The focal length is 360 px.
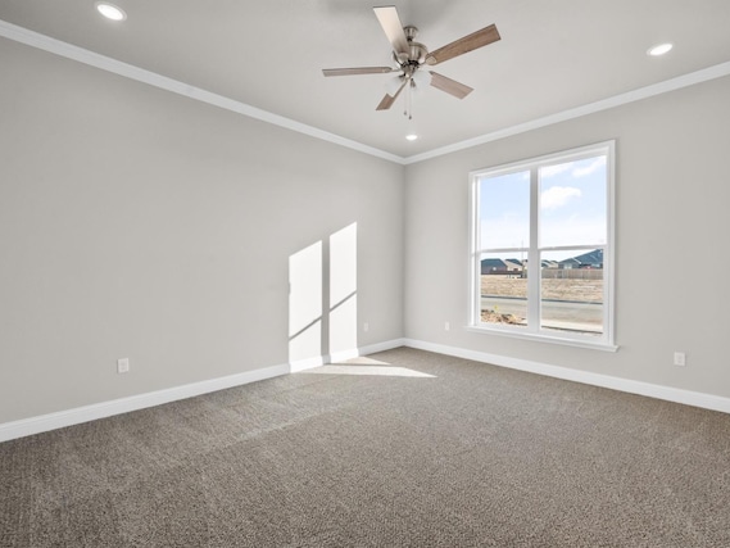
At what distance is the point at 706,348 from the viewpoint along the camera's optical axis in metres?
3.10

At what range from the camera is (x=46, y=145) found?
2.78m

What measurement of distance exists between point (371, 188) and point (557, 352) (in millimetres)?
3173

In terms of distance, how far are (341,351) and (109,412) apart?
100 inches

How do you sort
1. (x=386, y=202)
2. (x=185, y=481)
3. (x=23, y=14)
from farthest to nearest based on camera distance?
1. (x=386, y=202)
2. (x=23, y=14)
3. (x=185, y=481)

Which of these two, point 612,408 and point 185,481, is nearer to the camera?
point 185,481

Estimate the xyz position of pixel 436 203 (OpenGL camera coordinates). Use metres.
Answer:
(1.05, 1.02, -5.23)

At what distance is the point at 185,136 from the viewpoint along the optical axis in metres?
3.47

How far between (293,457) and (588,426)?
2.22 metres

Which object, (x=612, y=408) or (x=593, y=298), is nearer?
(x=612, y=408)

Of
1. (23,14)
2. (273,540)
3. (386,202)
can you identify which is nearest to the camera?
(273,540)

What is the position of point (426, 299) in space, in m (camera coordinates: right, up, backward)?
(0.92, -0.38, -5.38)

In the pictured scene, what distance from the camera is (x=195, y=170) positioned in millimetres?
3521

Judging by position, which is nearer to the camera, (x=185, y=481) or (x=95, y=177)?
(x=185, y=481)

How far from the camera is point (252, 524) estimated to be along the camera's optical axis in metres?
1.75

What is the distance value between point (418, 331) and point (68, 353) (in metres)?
4.07

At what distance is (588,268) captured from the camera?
3.89 m

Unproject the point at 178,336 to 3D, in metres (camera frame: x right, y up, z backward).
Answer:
(-1.72, -0.58, -3.42)

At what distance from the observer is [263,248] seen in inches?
158

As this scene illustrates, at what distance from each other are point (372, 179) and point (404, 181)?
683mm

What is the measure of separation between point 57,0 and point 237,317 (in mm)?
2702

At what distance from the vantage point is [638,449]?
239cm

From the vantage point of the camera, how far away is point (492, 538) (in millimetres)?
1621
